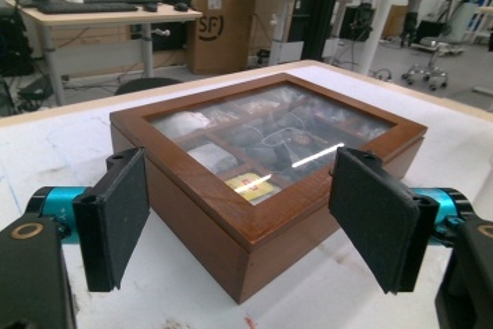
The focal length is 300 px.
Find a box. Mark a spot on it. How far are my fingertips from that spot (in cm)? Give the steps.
Where the fingertips would meet: at (239, 184), depth ≈ 11.4 cm
Box: at (218, 33), depth ≈ 259.2 cm
Ahead = object depth − fingertip depth = 259.2 − 11.4 = 247.8 cm
Right of the fingertips ≈ 3.1 cm
Down from the fingertips ≈ -115.0 cm
Straight-line distance = √(ahead² + right² + down²) = √(247.8² + 3.1² + (-115.0)²) = 273.2 cm
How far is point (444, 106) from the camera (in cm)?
55.1
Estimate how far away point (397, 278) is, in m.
0.074
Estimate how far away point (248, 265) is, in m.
0.173
